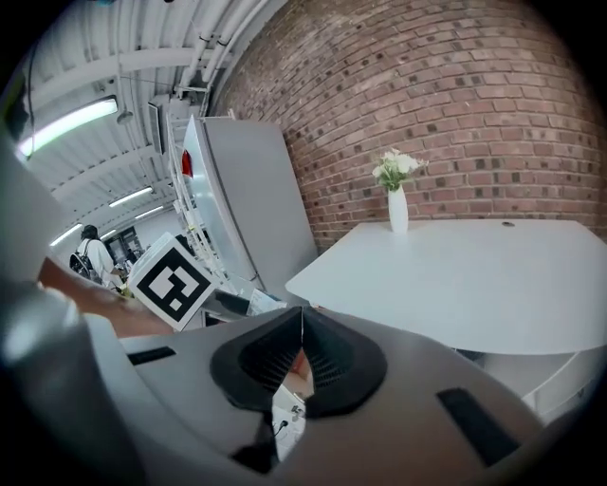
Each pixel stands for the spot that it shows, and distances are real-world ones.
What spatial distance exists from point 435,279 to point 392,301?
5.15 inches

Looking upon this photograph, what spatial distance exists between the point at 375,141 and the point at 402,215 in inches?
15.36

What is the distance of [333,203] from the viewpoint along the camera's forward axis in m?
0.898

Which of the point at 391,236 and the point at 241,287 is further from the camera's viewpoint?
the point at 241,287

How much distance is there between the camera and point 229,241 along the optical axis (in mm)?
637

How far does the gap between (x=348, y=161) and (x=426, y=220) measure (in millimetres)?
503

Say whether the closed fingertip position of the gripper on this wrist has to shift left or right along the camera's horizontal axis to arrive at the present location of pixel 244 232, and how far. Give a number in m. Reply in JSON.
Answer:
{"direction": "left", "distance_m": 0.283}

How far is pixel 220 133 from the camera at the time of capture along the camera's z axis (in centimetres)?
54.2

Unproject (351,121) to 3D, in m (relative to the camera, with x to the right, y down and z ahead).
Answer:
(0.242, -0.612, 0.595)

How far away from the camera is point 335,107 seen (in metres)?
0.605

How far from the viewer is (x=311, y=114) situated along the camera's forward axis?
0.703 m

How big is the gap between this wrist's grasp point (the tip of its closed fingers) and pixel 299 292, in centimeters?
31.4

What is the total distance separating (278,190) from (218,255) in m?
0.646

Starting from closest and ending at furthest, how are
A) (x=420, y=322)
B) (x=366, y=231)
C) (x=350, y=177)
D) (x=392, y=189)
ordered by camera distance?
(x=420, y=322)
(x=392, y=189)
(x=366, y=231)
(x=350, y=177)

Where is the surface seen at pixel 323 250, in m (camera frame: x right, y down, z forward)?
(0.156, 0.078, 1.134)

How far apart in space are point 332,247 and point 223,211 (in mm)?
513

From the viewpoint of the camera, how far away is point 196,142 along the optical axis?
48.0cm

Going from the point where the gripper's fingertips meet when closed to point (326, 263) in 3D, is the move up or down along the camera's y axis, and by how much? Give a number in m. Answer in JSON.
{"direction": "down", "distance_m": 0.031}

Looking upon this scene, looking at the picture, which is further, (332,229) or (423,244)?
(332,229)

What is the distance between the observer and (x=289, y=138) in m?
0.882

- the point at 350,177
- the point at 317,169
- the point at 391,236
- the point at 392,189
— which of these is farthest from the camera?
the point at 317,169

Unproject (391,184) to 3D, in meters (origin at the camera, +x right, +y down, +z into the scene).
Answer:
(0.318, -0.204, 0.462)

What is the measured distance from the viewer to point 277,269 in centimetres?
81.4

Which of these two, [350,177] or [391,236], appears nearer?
[391,236]

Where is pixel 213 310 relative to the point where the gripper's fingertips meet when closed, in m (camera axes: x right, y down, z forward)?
(-0.100, 0.030, 0.037)

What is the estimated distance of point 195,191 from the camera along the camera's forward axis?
73.7 cm

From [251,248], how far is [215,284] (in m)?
0.588
